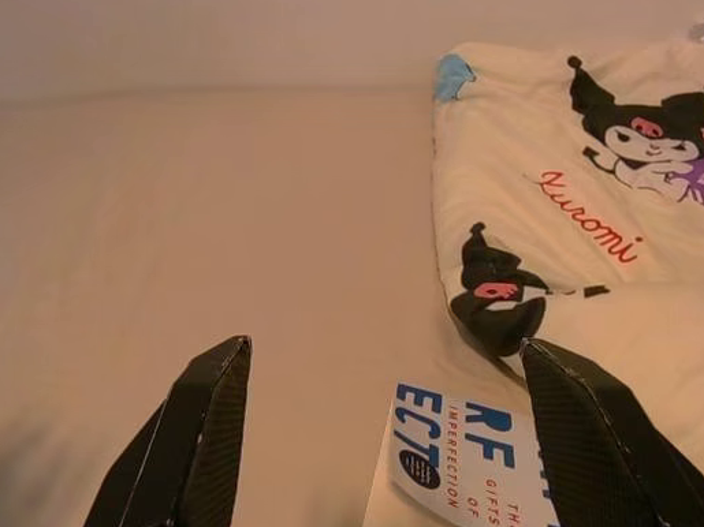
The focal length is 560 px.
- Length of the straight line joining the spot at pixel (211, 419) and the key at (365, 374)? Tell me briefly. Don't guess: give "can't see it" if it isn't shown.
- can't see it
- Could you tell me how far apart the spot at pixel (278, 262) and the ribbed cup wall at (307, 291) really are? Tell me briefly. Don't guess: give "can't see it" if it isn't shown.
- can't see it
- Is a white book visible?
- yes
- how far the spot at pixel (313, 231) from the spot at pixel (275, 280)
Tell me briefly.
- Going straight from the spot at pixel (313, 231) to the spot at pixel (275, 280) covers 84mm.
